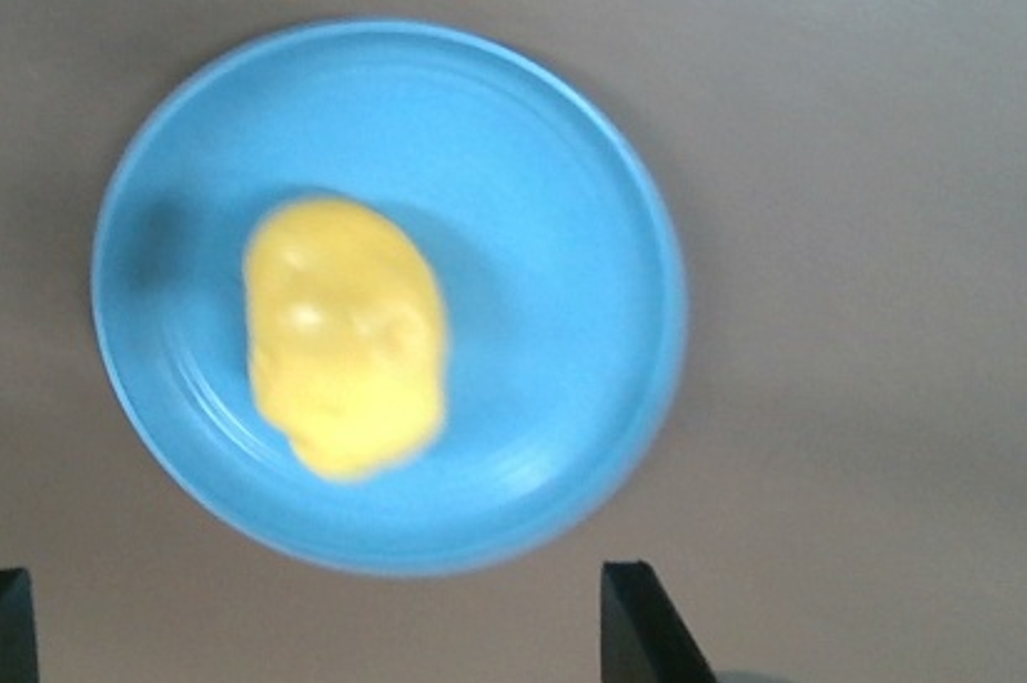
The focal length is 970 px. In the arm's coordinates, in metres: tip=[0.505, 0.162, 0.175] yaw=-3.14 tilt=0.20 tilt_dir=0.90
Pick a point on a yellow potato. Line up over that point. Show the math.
Yellow potato: at (345, 300)
Spot straight below the gripper: (396, 315)
Offset right in the picture ≈ -0.016 m
Offset up in the picture ≈ 0.005 m
Picture right, in the arm's axes = (cos(yaw), sin(yaw)) = (cos(-3.14), sin(-3.14)) = (-1.000, -0.002)
Picture up, in the arm's axes = (-sin(yaw), cos(yaw)) = (0.002, -1.000)
Move = offset right · picture right + offset up · picture up = -0.016 · (-1.000, -0.002) + 0.005 · (0.002, -1.000) = (0.016, -0.005) m
Goal = tip + move = (0.505, 0.162) + (0.016, -0.005) = (0.521, 0.157) m
Length of the move = √(0.016² + (-0.005)²) = 0.017 m
Lined up to begin with (within 0.02 m)? 0.017 < 0.02, so yes
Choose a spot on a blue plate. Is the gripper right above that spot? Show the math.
Blue plate: at (539, 220)
Spot straight below the gripper: (396, 315)
Offset right in the picture ≈ 0.044 m
Offset up in the picture ≈ 0.020 m
Picture right, in the arm's axes = (cos(yaw), sin(yaw)) = (cos(-3.14), sin(-3.14)) = (-1.000, -0.002)
Picture up, in the arm's axes = (-sin(yaw), cos(yaw)) = (0.002, -1.000)
Move = offset right · picture right + offset up · picture up = 0.044 · (-1.000, -0.002) + 0.020 · (0.002, -1.000) = (-0.044, -0.020) m
Goal = tip + move = (0.505, 0.162) + (-0.044, -0.020) = (0.461, 0.142) m
Length of the move = √((-0.044)² + (-0.020)²) = 0.048 m
Lined up (within 0.02 m)? 0.048 ≥ 0.02, so no
